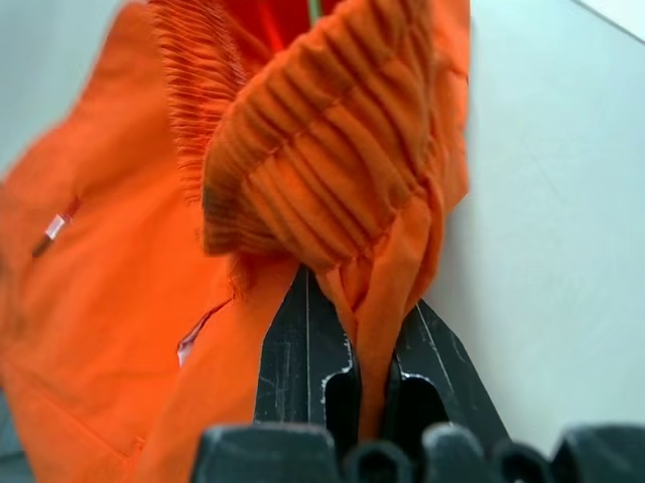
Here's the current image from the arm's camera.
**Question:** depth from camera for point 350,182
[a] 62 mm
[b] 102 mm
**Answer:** a

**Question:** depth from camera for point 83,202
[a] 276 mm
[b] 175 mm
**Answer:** b

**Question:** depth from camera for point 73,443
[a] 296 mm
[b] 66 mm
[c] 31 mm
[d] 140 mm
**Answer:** d

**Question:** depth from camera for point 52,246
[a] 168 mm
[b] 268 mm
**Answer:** a

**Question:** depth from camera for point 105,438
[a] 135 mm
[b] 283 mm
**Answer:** a

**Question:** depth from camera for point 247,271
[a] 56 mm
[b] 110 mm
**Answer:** b

